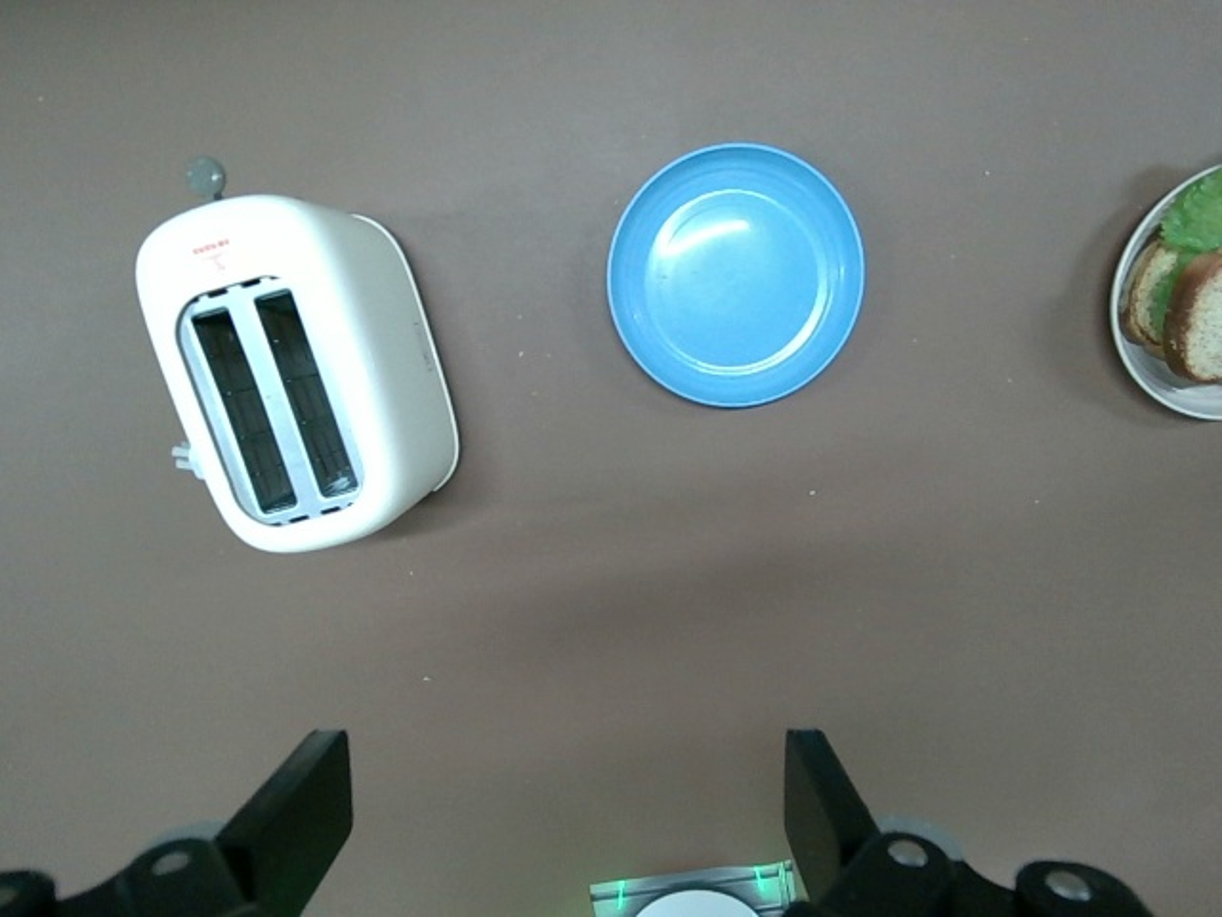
Which would a vertical shutter slit moving right-to-left across the frame expose last, the white toaster near column 281, row 306 or the bread slice near column 1194, row 314?
The white toaster.
If the white toaster near column 281, row 306 were pushed toward the right edge of the photo, would it get horizontally farther from the bread slice near column 1194, row 314?
No.
